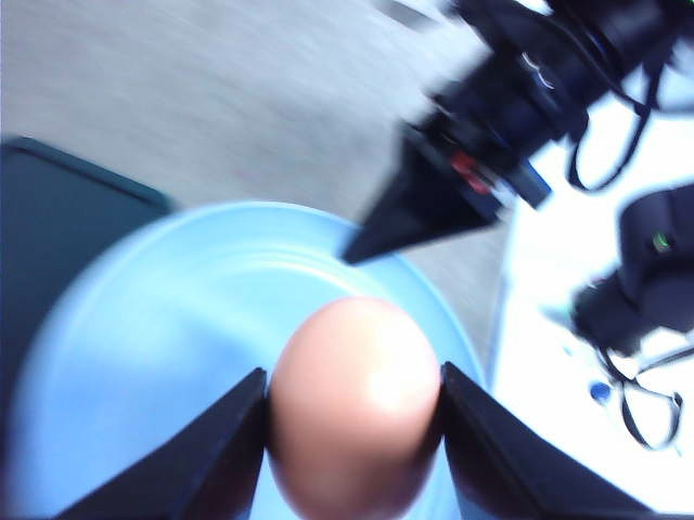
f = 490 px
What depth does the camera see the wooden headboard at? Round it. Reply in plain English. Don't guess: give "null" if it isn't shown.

null

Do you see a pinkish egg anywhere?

yep

